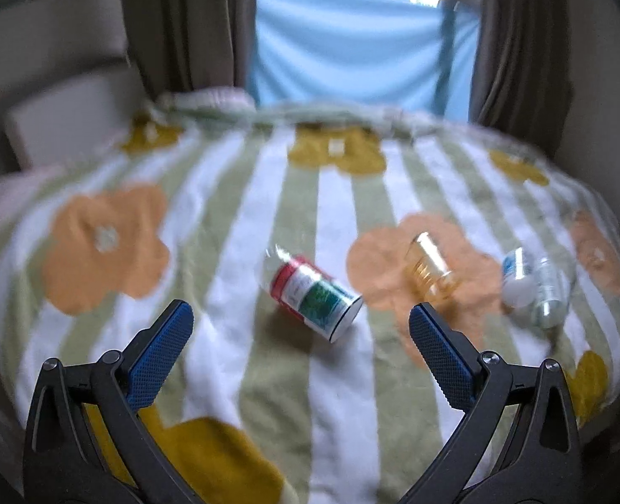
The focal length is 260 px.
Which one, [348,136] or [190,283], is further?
[348,136]

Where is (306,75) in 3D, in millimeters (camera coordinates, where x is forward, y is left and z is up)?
(949, 12, 777)

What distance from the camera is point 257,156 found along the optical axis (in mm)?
565

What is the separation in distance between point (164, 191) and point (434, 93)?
124.2 cm

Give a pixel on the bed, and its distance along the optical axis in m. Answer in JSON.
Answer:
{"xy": [344, 392], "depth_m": 0.236}

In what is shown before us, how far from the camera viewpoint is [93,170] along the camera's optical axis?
0.418 meters

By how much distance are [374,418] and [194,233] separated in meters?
0.373

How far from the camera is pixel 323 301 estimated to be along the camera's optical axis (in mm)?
258

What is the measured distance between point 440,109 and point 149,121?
1.282 meters

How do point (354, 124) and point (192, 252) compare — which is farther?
point (354, 124)

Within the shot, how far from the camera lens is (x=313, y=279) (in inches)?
10.69

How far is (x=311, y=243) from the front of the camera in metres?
0.397

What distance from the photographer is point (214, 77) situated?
2.554ft

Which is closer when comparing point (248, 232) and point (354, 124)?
point (248, 232)

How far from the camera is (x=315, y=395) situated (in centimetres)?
23.3

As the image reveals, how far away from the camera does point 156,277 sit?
1.077 ft

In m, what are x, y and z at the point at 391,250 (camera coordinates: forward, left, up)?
(0.391, -0.127, 0.002)

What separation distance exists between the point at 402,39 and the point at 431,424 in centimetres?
130.8
